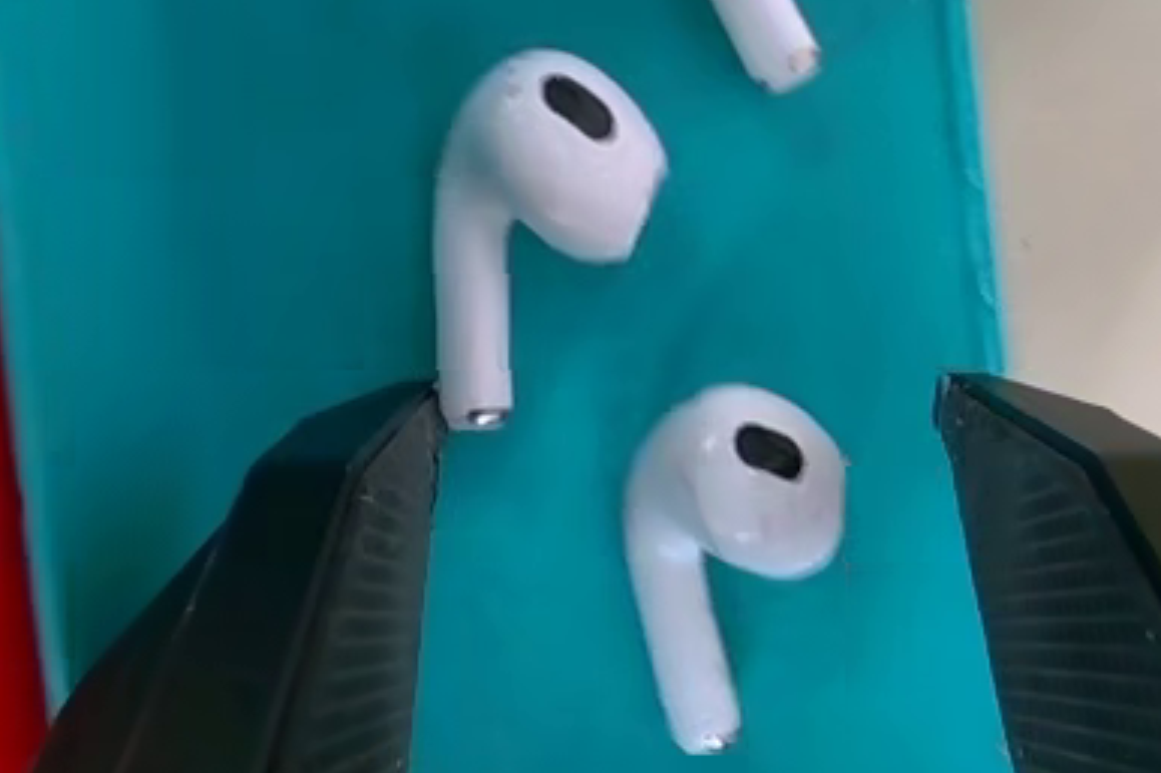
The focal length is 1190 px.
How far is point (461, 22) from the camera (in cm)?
11.3
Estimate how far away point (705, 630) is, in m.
0.108
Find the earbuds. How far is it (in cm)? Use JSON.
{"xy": [714, 518], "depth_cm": 10.3}
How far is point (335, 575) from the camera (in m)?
0.069
